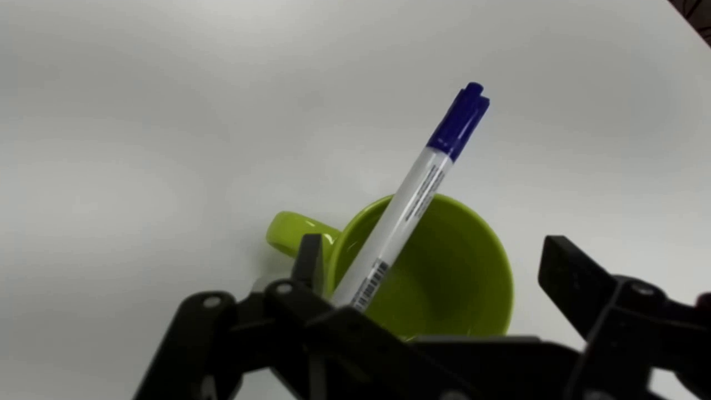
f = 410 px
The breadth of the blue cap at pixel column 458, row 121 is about 1.4 cm.
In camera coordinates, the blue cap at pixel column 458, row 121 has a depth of 17.7 cm.
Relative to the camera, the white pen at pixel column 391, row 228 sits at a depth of 16.7 cm.
